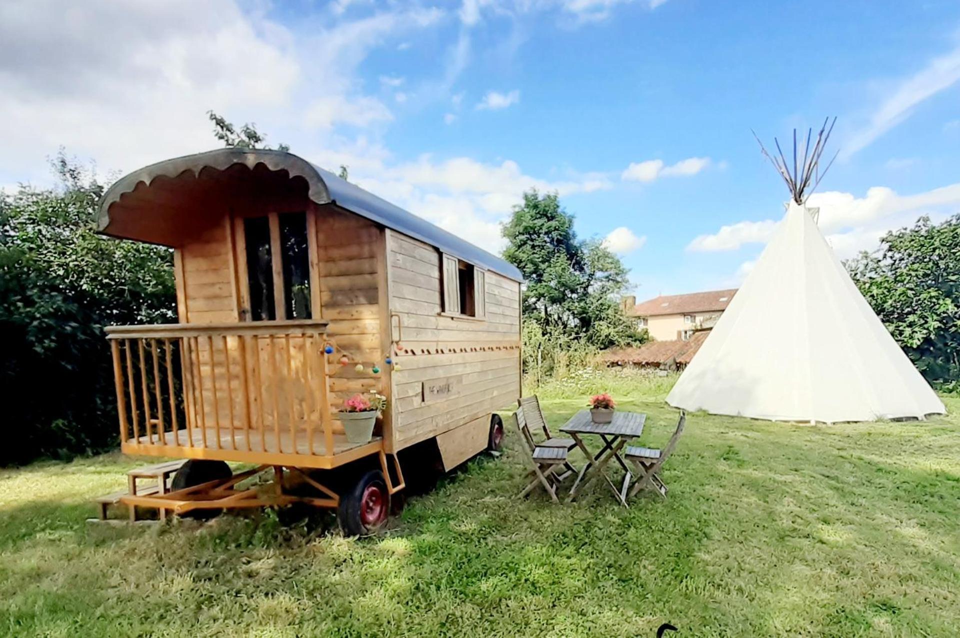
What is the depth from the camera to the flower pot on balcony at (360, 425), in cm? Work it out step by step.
Opposite edges: (338, 415), (377, 415)
Actual span across the view ≈ 30.1 cm
Span in pixels = 377 - 338 = 39 px
Focal length ≈ 450 px
Depth = focal length * actual span / span in pixels = 450 * 30.1 / 39 = 347.3 cm
